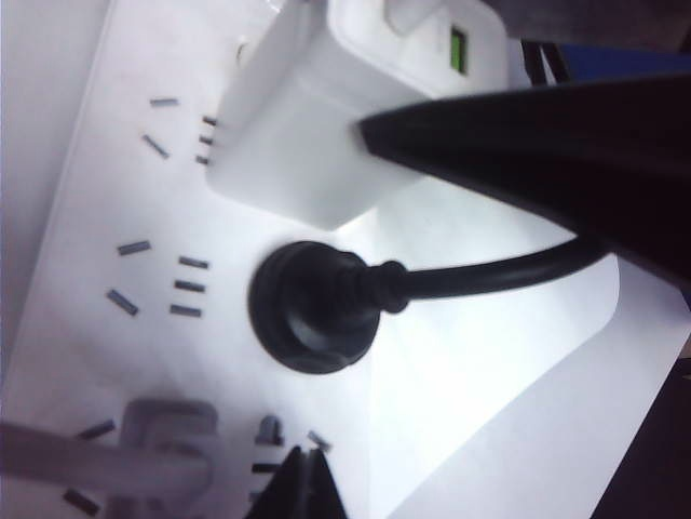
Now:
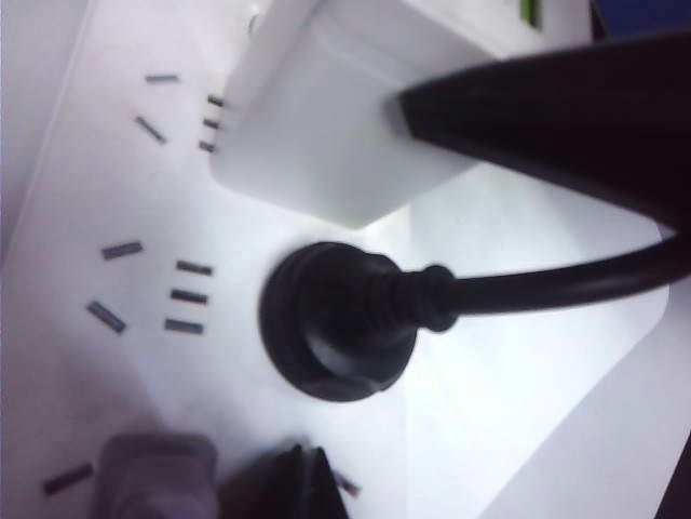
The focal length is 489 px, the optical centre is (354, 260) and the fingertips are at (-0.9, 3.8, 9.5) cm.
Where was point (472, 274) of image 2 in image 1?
[423, 267]
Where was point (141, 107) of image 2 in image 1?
[147, 127]
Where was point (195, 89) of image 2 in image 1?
[192, 110]
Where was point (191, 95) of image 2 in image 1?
[189, 116]
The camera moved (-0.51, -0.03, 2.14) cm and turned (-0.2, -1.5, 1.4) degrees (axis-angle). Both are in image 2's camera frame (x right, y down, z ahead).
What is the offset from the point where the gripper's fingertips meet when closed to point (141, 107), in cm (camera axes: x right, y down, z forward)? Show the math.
Same point in image 1: (147, 127)
Lens distortion: small
Without the rotation = (147, 127) rotated by (0.2, 1.5, -1.4) degrees = (159, 131)
Parallax in y = 131 − 107 = 24 px
Pixels from centre = 131 − 260 = -129 px
Depth = (focal length × move down − pixels from centre × move ahead) ÷ parallax = (489 × (-0.03) − (-129) × 2.14) ÷ 24 = (-14.67 − (-276.06)) ÷ 24 = 261.39 ÷ 24 = 10.9 cm
Right of the camera = (x − centre x) × depth ÷ focal length = (141 − 354) × 10.9 ÷ 489 = -4.7 cm
Down from the camera = (y − centre y) × depth ÷ focal length = (107 − 260) × 10.9 ÷ 489 = -3.4 cm
Offset = (right, down, depth) − fingertips = (-4.7, -3.4, 10.9) − (-0.9, 3.8, 9.5) = (-3.8, -7.2, 1.4) cm
Would closing now pinch that exact spot? no
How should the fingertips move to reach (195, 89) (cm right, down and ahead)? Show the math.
Same point in image 1: (192, 110)
Lens distortion: small
Without the rotation = (192, 110) rotated by (0.2, 1.5, -1.4) degrees = (202, 113)
Parallax in y = 113 − 89 = 24 px
Pixels from centre = 113 − 260 = -147 px
Depth = (focal length × move down − pixels from centre × move ahead) ÷ parallax = (489 × (-0.03) − (-147) × 2.14) ÷ 24 = (-14.67 − (-314.58)) ÷ 24 = 299.91 ÷ 24 = 12.5 cm
Right of the camera = (x − centre x) × depth ÷ focal length = (195 − 354) × 12.5 ÷ 489 = -4.1 cm
Down from the camera = (y − centre y) × depth ÷ focal length = (89 − 260) × 12.5 ÷ 489 = -4.4 cm
Offset = (right, down, depth) − fingertips = (-4.1, -4.4, 12.5) − (-0.9, 3.8, 9.5) = (-3.2, -8.2, 3.0) cm
Would closing now pinch that exact spot? no
